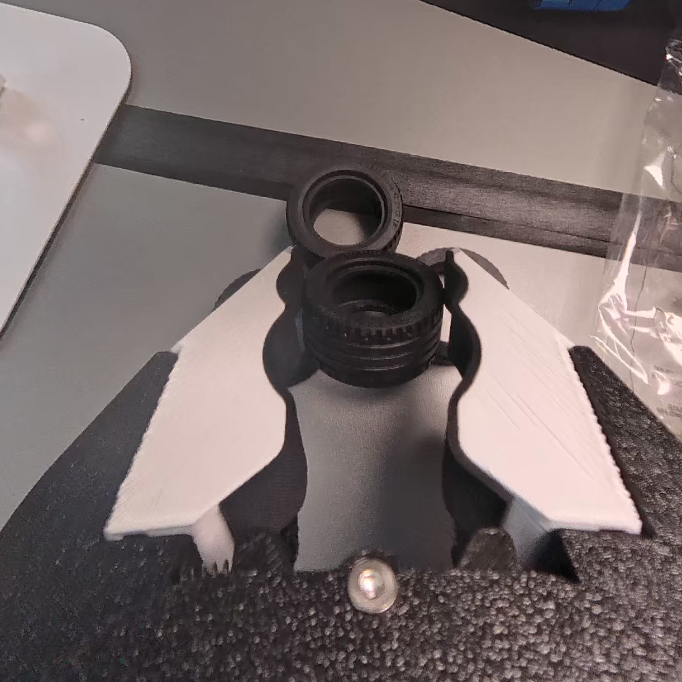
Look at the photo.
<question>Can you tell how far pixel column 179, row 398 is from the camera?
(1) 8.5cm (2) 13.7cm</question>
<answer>1</answer>
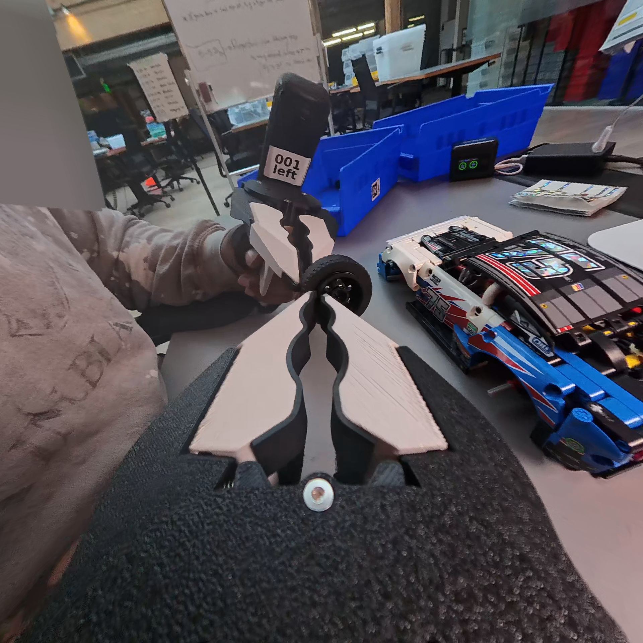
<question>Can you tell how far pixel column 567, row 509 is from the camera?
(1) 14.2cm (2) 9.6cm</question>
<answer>1</answer>
